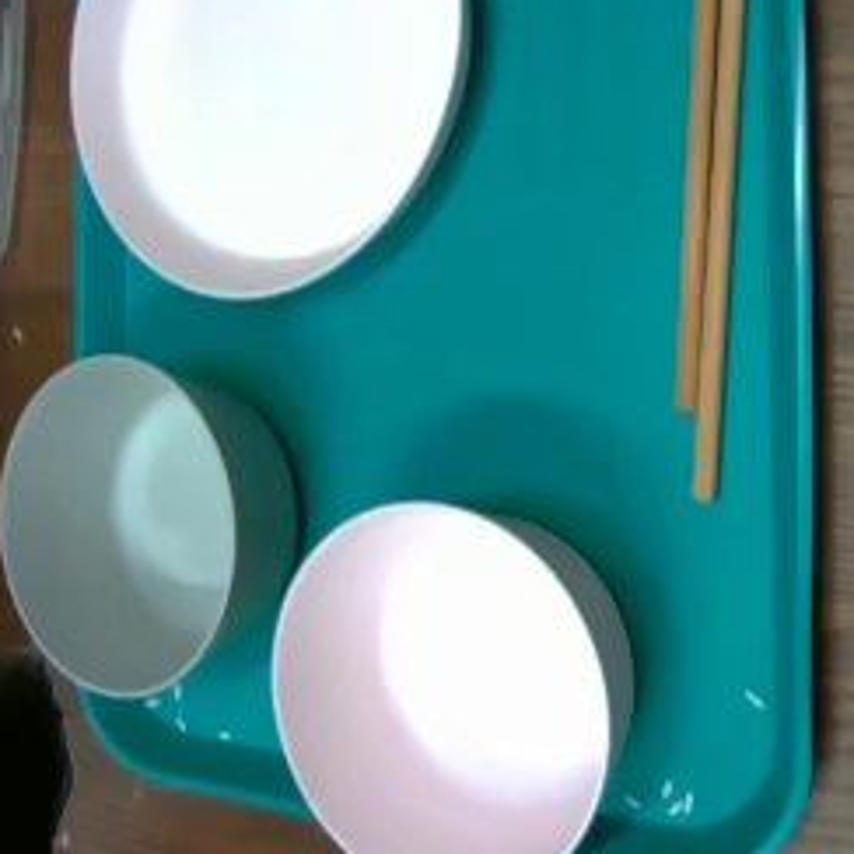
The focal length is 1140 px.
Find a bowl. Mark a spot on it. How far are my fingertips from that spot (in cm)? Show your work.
Where the fingertips would meet: at (596, 719), depth ~ 9.5 cm
Bowl: at (145, 467), depth ~ 45.2 cm
Forward = object depth - fingertip depth = 45.2 - 9.5 = 35.7 cm
Right of the fingertips ~ -18.1 cm
Down from the fingertips ~ 3.1 cm
Distance = sqrt(forward**2 + right**2 + down**2) = sqrt(35.7**2 + (-18.1)**2 + 3.1**2) = 40.1 cm
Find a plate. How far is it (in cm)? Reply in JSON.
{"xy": [271, 33], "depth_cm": 43.0}
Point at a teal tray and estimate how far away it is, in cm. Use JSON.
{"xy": [456, 376], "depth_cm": 39.4}
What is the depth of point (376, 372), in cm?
40.9
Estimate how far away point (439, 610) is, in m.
0.38
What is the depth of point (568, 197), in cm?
37.8
